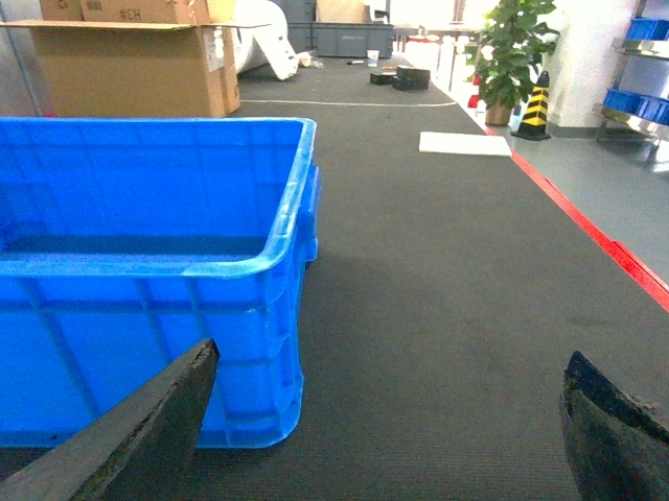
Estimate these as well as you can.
What is the depth value of the spot at pixel (x=120, y=280)?

It's 23.2 centimeters away.

What is the depth value of the spot at pixel (x=596, y=394)?

It's 8.5 centimeters away.

What is the depth value of the spot at pixel (x=112, y=448)?

It's 6.7 centimeters away.

What is the depth value of the spot at pixel (x=409, y=308)?

It's 47.3 centimeters away.

What is the depth value of the spot at pixel (x=452, y=165)?

It's 91.0 centimeters away.

What is the depth value of the spot at pixel (x=499, y=145)?

It's 102.9 centimeters away.

